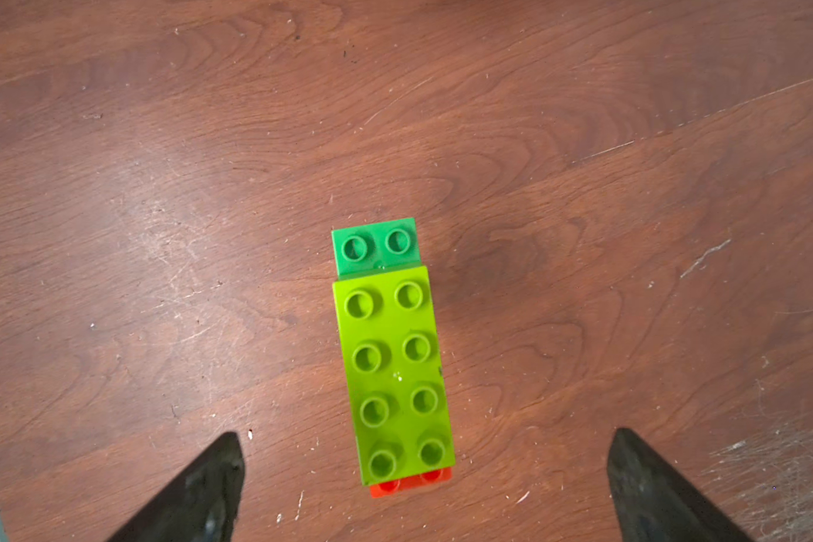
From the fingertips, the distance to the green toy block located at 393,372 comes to 4 centimetres.
